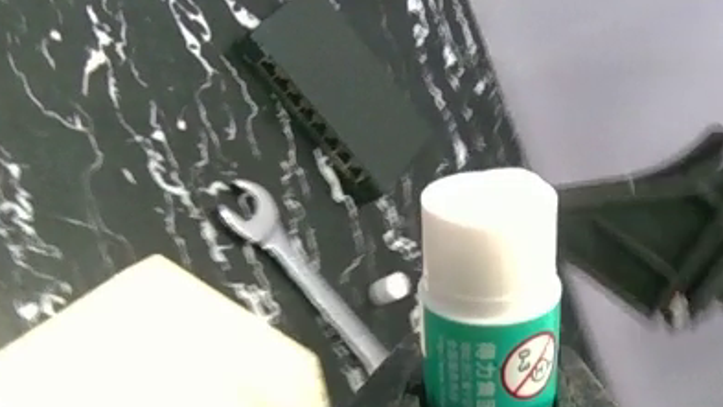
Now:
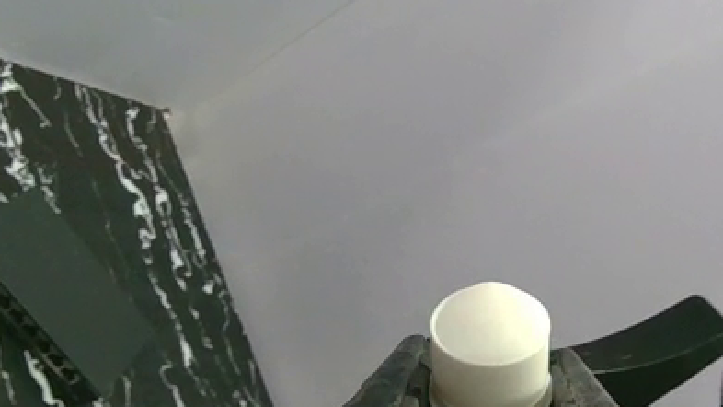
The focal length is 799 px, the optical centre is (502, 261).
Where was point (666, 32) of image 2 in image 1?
out of view
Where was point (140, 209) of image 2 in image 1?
[414, 3]
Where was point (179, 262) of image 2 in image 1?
[452, 59]
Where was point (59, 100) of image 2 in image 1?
out of view
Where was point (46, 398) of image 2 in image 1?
[336, 195]
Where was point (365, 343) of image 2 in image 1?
[638, 148]
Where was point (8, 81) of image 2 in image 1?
out of view
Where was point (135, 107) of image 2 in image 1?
out of view
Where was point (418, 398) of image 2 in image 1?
on the gripper
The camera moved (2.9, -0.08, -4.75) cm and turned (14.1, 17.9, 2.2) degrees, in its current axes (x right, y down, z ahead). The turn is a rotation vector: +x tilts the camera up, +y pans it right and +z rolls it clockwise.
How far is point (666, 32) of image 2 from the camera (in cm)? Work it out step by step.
Match in image 1: out of view, so can't triangulate
Depth by eye ≈ 79.2 cm
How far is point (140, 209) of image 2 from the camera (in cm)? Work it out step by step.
Match in image 1: (414, 3)
Lens distortion: small
With the camera's turn undone = (414, 3) rotated by (-14.1, -17.9, -2.2) degrees = (147, 205)
Parallax in x = 147 − 140 = 7 px, too small to triangulate
Depth by eye ≈ 81.3 cm
